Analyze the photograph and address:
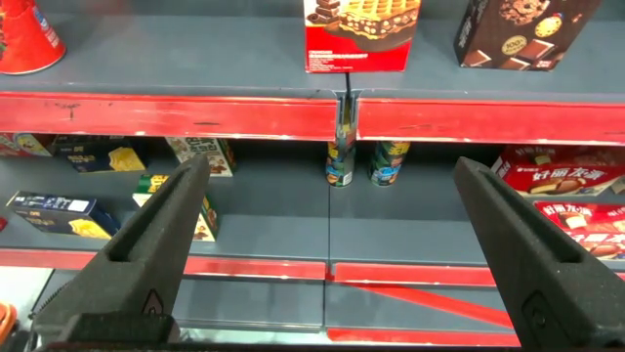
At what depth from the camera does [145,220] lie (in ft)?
0.295

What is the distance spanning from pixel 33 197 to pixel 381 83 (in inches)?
26.63

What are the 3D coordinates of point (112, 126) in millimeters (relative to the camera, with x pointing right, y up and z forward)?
(-199, 49, 323)

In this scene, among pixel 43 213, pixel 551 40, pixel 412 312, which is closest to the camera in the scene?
pixel 551 40

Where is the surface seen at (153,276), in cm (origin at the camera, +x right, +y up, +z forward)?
(-3.9, -2.5, 8.0)

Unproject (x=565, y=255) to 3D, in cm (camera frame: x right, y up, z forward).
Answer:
(6.6, -2.1, 8.2)

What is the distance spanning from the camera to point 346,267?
65.1 cm

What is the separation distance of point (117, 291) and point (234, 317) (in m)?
1.022

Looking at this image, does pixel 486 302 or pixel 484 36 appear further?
pixel 486 302

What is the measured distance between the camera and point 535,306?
3.18 inches

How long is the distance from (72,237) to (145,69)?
1.770 feet

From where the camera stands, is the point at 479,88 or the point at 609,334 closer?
the point at 609,334

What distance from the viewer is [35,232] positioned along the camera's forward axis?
68.5 cm

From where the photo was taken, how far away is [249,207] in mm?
718

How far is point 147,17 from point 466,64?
371mm

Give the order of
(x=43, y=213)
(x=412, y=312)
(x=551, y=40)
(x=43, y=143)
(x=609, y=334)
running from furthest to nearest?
1. (x=412, y=312)
2. (x=43, y=143)
3. (x=43, y=213)
4. (x=551, y=40)
5. (x=609, y=334)

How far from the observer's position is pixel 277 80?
31.5cm

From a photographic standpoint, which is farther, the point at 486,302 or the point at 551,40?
the point at 486,302

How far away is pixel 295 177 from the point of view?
76.7cm

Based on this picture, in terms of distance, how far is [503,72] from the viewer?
32.7 cm

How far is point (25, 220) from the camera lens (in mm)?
702

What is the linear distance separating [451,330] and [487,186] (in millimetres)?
1035

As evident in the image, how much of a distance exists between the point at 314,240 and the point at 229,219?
190 mm
